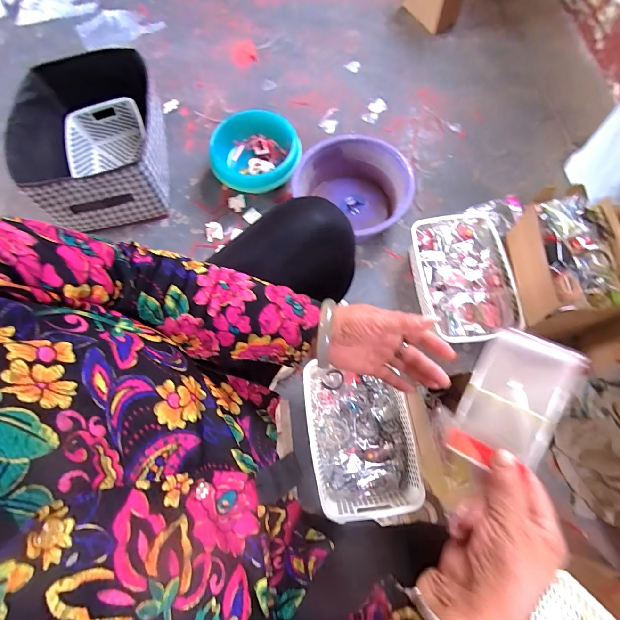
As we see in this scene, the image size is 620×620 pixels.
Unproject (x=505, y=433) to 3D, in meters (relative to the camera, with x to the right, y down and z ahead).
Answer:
(0.161, 0.101, 0.285)

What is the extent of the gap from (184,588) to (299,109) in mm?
1161

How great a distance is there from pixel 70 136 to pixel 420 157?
3.424 feet

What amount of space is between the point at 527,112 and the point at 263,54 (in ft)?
2.903

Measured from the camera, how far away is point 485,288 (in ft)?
2.472

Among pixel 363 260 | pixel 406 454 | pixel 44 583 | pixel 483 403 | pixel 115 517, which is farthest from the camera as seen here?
pixel 363 260

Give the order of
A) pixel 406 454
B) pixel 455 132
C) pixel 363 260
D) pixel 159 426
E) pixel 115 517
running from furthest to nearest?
pixel 455 132 → pixel 363 260 → pixel 406 454 → pixel 159 426 → pixel 115 517

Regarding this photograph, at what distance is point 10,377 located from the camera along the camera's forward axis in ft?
0.581

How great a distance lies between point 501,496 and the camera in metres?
0.260

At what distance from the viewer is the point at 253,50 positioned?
3.931ft

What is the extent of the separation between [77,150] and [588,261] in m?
1.363

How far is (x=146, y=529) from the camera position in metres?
0.189

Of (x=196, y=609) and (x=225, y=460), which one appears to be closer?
(x=196, y=609)

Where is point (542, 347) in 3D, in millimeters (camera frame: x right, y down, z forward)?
(195, 31, 293)

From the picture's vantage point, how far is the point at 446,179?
968 millimetres

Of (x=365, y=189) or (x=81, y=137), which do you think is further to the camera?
(x=81, y=137)

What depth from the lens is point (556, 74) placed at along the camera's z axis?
1.111m

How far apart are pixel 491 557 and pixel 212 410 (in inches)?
8.82

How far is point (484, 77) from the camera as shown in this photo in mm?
1124

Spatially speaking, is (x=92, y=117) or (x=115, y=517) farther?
(x=92, y=117)

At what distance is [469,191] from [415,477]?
74.9 centimetres

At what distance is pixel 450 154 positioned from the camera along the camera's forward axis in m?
0.962

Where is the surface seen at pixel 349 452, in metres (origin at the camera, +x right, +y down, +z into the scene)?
(0.081, 0.291, 0.711)
